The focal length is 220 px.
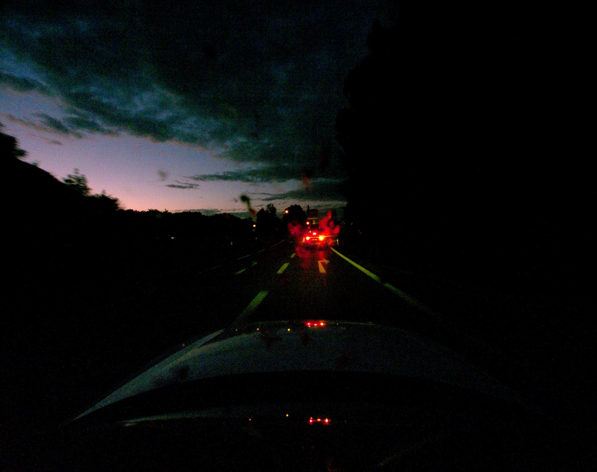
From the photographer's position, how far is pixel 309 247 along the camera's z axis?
23638 mm

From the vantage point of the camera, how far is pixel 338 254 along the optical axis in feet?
55.6

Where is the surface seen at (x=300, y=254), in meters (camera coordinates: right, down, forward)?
(-0.13, 1.47, 16.54)

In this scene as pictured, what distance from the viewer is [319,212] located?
49766 millimetres

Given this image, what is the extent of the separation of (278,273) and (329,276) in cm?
208

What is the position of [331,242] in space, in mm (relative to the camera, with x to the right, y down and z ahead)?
(4267, 1131, 33251)

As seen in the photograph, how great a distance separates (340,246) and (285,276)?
17502mm

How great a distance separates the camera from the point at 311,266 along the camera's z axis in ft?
35.1

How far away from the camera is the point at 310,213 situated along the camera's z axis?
49876 mm

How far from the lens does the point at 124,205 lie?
116 feet

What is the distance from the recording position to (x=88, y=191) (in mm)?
29910

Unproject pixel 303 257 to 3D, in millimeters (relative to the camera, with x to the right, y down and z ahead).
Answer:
(30, 1505, 15063)

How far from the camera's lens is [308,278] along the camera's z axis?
7.99 meters

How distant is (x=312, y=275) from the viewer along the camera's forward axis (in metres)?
8.52

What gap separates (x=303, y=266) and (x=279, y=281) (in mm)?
3552
